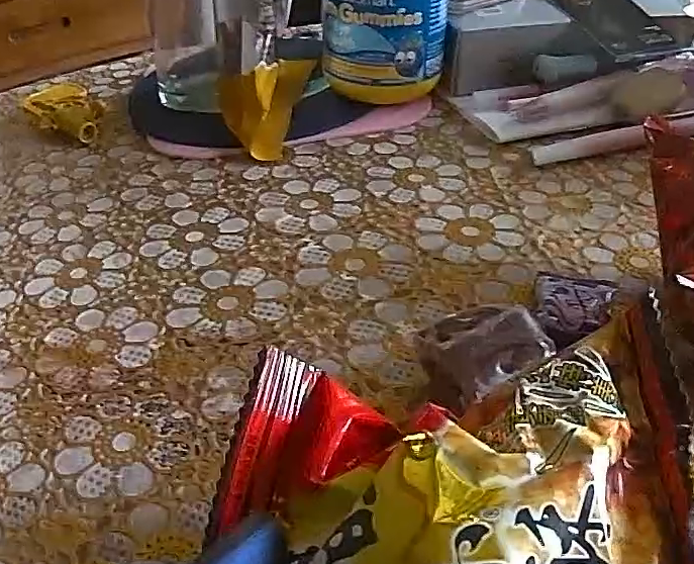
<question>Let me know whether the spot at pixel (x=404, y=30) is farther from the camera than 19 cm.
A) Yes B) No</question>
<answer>A</answer>
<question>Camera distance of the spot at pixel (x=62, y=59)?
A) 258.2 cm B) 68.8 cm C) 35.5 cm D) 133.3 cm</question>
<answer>D</answer>
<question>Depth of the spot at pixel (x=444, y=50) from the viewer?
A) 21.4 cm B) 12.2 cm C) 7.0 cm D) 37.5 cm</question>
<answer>D</answer>
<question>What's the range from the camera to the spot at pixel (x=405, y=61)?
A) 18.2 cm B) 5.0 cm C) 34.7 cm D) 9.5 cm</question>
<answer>C</answer>
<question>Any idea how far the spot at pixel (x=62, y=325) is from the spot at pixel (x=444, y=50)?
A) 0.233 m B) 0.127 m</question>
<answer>A</answer>
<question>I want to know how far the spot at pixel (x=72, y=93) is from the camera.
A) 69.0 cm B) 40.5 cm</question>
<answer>B</answer>
